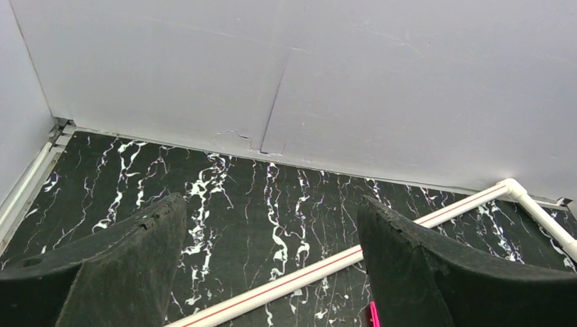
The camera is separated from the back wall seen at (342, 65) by 55.3 cm.
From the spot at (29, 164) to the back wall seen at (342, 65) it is 56.6 cm.
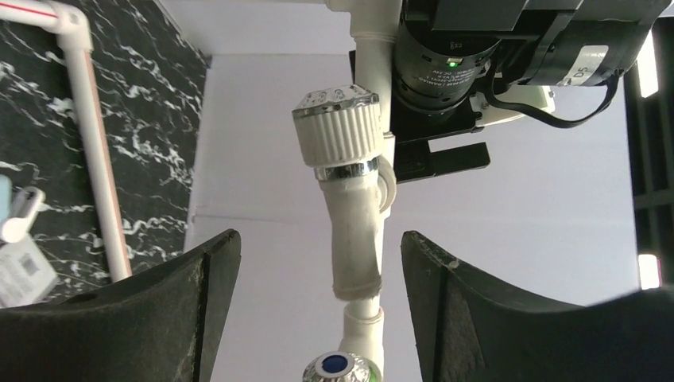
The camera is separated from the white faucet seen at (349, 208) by 14.6 cm.
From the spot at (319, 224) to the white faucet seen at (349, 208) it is 62.7 cm.
